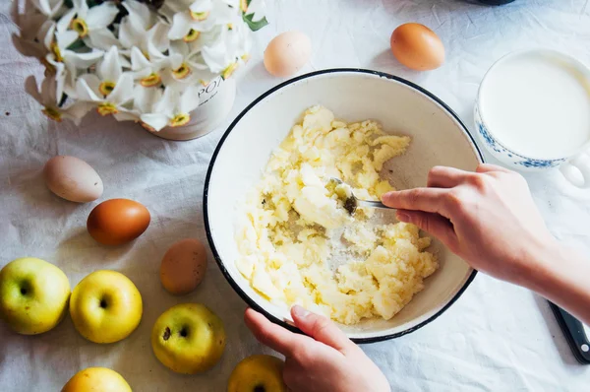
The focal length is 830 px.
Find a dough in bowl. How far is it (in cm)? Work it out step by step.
Position in the image: (324, 230)
Edge pixels: (305, 112), (358, 321)
Apparent size = √((358 - 305)² + (321 - 112)²) = 216 px
True size ≈ 19.6 cm
Distance from the camera = focal length × true size / apparent size = 830 × 19.6 / 216 = 75.3 cm
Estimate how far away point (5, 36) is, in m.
0.809
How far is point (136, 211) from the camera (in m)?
0.745
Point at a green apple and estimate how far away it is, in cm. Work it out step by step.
Position in the image: (188, 338)
Edge pixels: (151, 337), (224, 340)
Apparent size = √((224 - 151)² + (340 - 337)²) = 73 px
True size ≈ 6.3 cm
Distance from the camera = focal length × true size / apparent size = 830 × 6.3 / 73 = 71.6 cm
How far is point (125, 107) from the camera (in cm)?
62.4
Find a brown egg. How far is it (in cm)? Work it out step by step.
Position in the image: (117, 222)
Edge pixels: (87, 228), (148, 215)
Apparent size = √((148 - 87)² + (228 - 215)²) = 62 px
True size ≈ 5.6 cm
Distance from the camera = focal length × true size / apparent size = 830 × 5.6 / 62 = 75.0 cm
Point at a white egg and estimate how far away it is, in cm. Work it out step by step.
Position in the image: (72, 179)
Edge pixels: (45, 165), (101, 193)
Apparent size = √((101 - 45)² + (193 - 165)²) = 63 px
True size ≈ 5.6 cm
Distance from the camera = focal length × true size / apparent size = 830 × 5.6 / 63 = 73.8 cm
